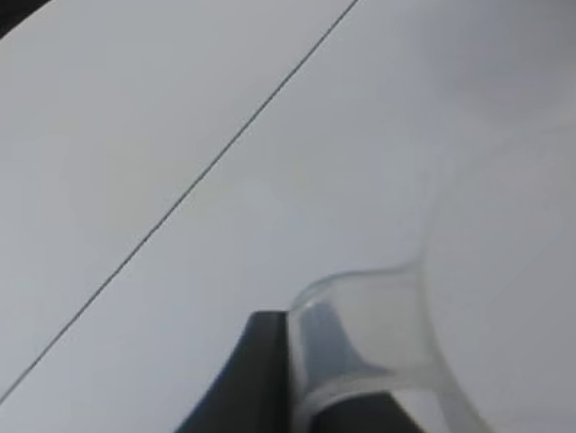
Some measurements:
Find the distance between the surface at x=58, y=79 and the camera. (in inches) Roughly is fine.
20

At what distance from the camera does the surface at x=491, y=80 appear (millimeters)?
466

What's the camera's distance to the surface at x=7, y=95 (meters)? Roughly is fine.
0.53

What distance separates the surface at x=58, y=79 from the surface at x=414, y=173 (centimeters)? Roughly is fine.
25

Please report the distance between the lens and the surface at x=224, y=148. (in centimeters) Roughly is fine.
49

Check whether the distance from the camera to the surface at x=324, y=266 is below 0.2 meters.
No.

